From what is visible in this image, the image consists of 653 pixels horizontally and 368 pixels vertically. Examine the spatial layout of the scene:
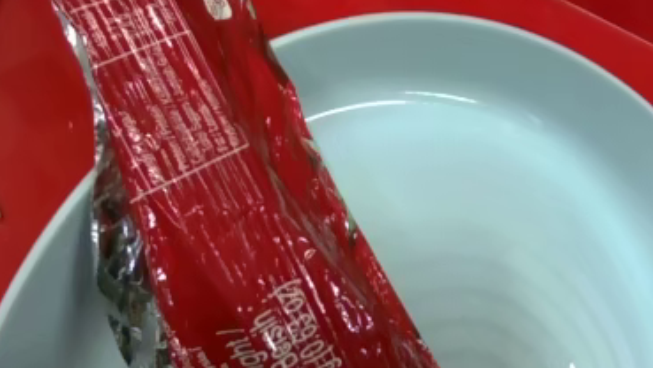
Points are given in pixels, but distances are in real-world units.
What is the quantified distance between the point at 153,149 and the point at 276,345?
34 mm

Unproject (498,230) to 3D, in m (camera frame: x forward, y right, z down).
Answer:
(0.142, 0.043, 0.012)

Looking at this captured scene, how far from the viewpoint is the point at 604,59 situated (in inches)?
6.76

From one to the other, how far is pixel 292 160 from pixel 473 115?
6.4 centimetres

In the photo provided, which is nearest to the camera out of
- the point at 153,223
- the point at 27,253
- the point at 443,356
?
the point at 153,223

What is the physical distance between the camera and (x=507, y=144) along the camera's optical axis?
146 mm

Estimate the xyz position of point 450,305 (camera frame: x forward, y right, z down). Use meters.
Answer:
(0.132, 0.029, 0.029)

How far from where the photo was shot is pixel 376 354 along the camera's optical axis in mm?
90

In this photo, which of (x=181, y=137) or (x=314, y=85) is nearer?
(x=181, y=137)

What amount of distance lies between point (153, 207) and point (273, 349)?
0.089ft

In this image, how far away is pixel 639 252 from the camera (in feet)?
0.497

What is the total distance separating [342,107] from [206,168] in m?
0.053

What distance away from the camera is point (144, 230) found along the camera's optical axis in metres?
0.081

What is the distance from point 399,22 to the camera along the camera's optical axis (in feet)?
0.399

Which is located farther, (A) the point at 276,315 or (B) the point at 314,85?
(B) the point at 314,85

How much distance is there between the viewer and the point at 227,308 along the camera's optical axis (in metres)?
0.083

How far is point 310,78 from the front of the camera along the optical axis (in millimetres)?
122

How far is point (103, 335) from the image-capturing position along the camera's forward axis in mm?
104

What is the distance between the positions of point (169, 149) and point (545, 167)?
10.3 cm

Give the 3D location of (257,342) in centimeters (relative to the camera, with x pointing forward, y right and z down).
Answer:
(8.4, -1.0, 2.4)

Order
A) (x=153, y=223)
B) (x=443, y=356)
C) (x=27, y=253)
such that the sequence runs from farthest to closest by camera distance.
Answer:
(x=443, y=356) → (x=27, y=253) → (x=153, y=223)

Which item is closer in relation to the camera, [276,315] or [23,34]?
[276,315]

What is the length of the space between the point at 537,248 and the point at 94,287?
105 mm
